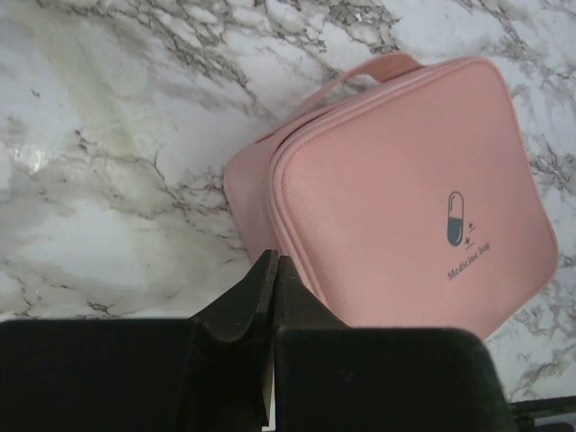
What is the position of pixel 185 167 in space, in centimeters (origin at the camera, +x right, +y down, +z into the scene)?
(-8.1, -4.1, 27.3)

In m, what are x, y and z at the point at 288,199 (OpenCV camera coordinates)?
(-0.001, -0.012, 0.202)

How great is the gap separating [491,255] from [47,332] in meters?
0.306

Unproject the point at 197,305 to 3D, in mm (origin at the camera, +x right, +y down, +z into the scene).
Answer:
(-73, 67, 278)

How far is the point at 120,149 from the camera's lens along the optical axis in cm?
25.2

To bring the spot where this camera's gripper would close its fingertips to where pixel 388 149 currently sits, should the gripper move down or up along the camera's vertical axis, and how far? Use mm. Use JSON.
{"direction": "up", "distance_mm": 65}

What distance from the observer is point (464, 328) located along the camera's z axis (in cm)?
26.5

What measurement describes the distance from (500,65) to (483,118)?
0.238m

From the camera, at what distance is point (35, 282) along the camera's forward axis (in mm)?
230

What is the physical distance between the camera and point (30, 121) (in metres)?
0.228

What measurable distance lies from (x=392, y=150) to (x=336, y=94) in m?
0.117

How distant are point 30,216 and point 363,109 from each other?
228mm

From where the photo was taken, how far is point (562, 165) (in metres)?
0.515

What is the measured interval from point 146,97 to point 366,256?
0.643 ft

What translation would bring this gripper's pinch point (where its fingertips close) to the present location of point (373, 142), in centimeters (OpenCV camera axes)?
(6.0, -6.9, 7.7)

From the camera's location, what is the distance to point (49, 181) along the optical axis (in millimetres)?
233

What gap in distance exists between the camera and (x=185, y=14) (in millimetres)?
272

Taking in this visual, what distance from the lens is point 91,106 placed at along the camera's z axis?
0.244 meters

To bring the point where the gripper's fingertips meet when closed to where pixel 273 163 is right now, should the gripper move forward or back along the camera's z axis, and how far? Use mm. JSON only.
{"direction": "forward", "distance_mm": 53}

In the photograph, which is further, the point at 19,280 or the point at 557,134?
the point at 557,134

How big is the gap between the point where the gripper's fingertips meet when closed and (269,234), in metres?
0.072

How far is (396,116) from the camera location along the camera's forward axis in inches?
9.26

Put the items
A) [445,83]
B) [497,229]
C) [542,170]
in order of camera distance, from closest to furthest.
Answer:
[445,83] → [497,229] → [542,170]

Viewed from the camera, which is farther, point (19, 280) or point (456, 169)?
point (456, 169)

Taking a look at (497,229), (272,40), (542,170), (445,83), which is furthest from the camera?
(542,170)

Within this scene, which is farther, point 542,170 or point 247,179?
point 542,170

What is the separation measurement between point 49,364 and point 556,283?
25.12 inches
